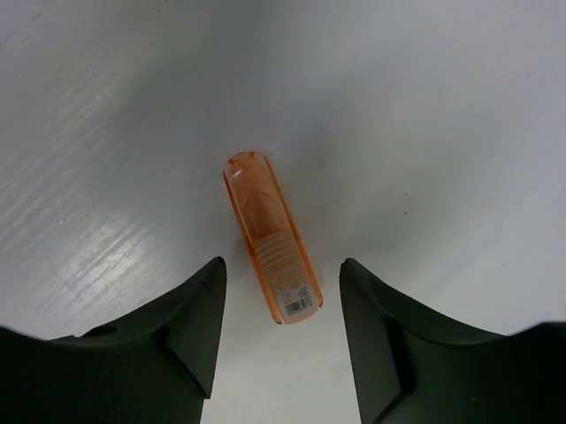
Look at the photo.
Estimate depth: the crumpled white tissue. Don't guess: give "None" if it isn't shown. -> None
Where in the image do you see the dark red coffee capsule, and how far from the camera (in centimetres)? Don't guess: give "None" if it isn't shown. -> None
